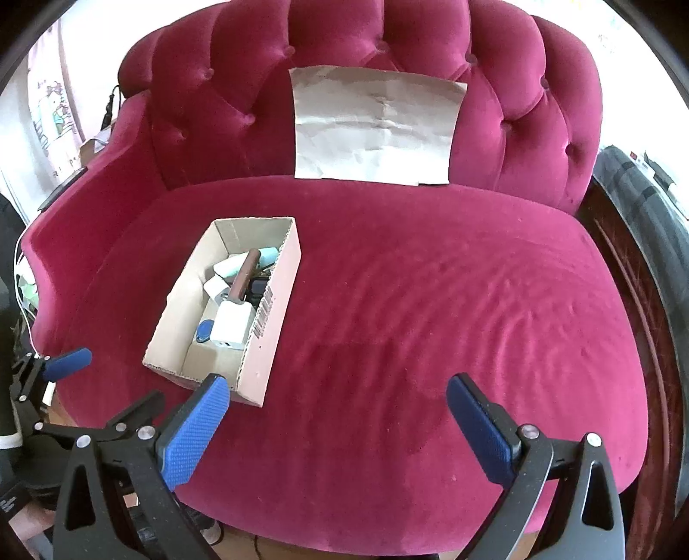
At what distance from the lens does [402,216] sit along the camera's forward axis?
401 mm

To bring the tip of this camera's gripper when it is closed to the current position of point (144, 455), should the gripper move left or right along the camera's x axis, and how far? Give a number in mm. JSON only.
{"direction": "left", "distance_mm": 60}

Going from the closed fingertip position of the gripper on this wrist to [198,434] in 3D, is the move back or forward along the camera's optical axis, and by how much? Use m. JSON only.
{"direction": "back", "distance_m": 0.050}

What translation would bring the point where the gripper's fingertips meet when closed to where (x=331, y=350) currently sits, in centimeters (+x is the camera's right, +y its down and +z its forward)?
(-1.1, 1.9, 15.6)

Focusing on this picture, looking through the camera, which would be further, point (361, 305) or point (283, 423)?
point (361, 305)

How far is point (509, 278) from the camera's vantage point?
325 mm

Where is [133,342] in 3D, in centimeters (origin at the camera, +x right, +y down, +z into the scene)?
(-29.6, 6.2, 28.9)

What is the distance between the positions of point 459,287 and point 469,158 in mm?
303

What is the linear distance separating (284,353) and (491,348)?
9.44 inches

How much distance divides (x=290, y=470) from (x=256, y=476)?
0.035 metres

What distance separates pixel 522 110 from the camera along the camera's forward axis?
1.085 feet

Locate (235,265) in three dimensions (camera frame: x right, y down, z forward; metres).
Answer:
(-0.130, -0.042, 0.309)

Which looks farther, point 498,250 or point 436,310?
point 498,250

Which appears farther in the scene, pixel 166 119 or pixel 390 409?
pixel 166 119

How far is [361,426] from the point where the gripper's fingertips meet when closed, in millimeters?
141

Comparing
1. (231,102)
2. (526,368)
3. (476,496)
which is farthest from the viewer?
(231,102)

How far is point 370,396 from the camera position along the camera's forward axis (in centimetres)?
25.5

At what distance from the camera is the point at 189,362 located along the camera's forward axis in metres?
0.272

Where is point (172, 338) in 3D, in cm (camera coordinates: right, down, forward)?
(-18.8, 4.4, 25.1)

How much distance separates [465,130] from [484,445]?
526 millimetres

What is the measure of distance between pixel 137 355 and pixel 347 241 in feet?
1.126

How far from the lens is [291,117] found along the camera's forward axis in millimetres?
424

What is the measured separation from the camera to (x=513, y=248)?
356mm

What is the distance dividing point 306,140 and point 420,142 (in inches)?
8.61

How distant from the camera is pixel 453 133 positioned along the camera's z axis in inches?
15.75

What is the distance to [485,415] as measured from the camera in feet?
0.257

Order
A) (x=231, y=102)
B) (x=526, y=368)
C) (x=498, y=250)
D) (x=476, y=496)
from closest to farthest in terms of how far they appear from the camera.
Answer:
(x=476, y=496) < (x=526, y=368) < (x=498, y=250) < (x=231, y=102)
